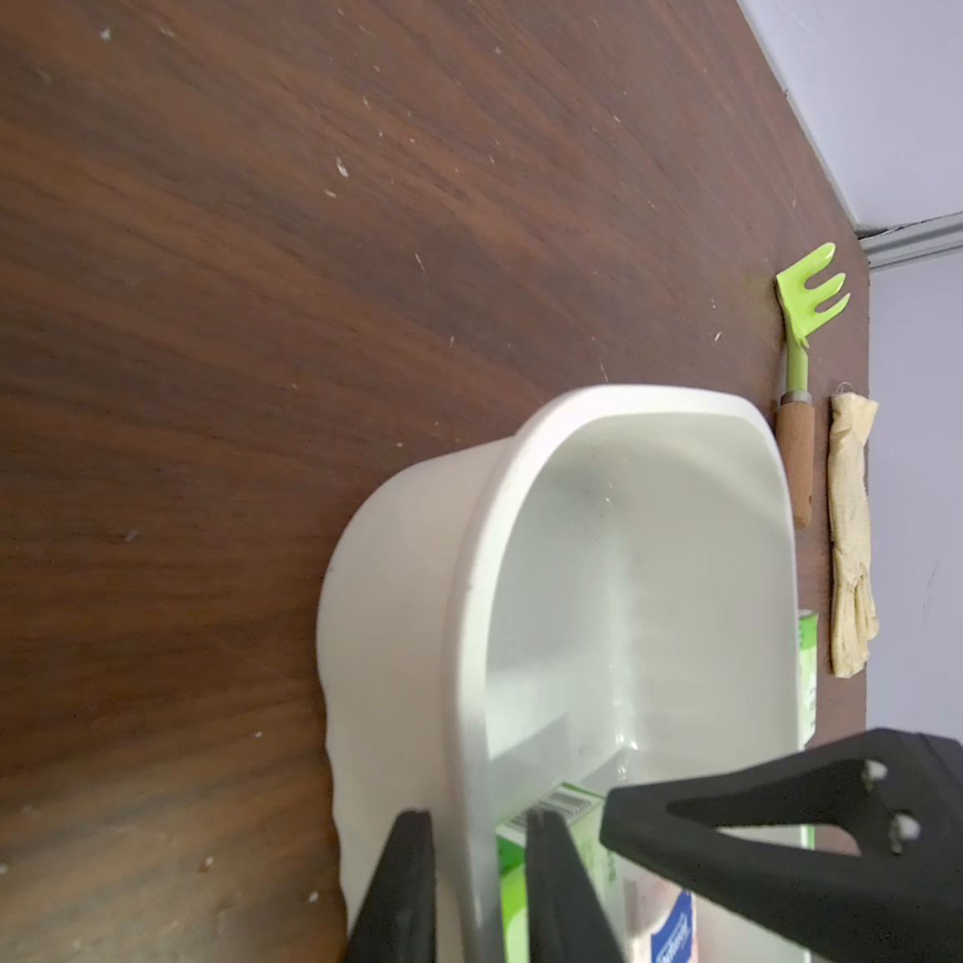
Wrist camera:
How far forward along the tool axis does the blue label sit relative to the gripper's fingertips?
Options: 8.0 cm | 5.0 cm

5.0 cm

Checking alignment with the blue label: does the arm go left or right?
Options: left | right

right

